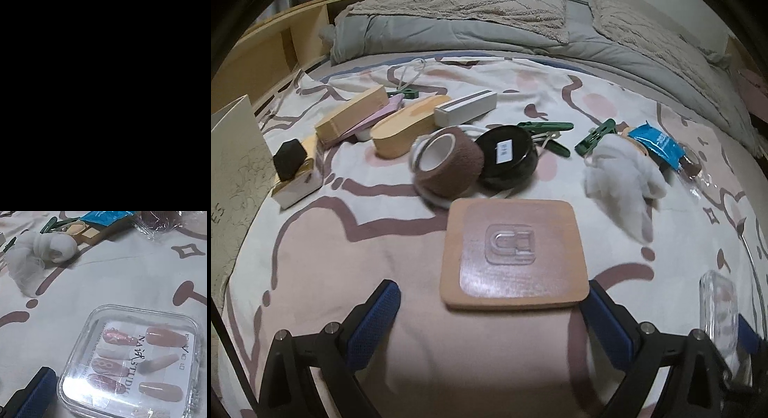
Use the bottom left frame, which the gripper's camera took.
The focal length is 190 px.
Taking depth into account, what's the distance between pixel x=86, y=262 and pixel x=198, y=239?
roughly 118 mm
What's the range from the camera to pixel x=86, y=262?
186 mm, roughly.
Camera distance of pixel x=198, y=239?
Depth: 174 mm.
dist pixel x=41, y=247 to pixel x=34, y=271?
Straight line: 24 mm.
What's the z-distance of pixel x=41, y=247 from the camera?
Close to 181 mm.
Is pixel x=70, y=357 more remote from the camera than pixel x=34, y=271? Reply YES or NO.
NO
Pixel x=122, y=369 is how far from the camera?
Estimated at 110 mm.
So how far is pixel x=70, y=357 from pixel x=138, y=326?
My estimate is 49 mm.
